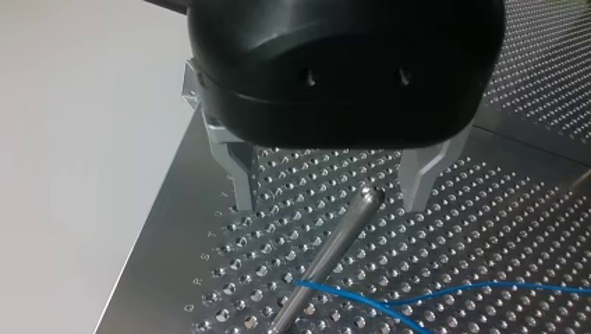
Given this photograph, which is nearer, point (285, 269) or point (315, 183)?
point (285, 269)

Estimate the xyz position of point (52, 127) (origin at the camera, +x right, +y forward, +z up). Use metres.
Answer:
(-0.209, 0.359, 0.045)

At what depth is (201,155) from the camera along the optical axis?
0.373 metres

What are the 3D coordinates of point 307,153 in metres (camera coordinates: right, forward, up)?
(0.007, 0.416, 0.026)

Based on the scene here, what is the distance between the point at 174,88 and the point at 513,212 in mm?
384

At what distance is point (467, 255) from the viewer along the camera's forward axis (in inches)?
15.59

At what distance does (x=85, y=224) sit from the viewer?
12.10 inches

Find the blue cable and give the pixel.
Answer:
(424, 297)

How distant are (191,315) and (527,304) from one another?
0.973 ft

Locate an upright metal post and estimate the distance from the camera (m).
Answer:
(335,241), 0.208 m

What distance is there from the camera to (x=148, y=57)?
47.0 centimetres

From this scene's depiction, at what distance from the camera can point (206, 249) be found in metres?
0.317

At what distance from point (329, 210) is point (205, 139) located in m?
0.130

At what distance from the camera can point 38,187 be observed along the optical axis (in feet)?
1.038

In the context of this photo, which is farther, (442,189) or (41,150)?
(442,189)

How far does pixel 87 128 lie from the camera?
1.214ft

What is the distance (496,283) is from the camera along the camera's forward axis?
377 mm

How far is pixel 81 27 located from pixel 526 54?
2.254 ft

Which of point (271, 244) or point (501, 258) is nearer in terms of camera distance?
point (271, 244)
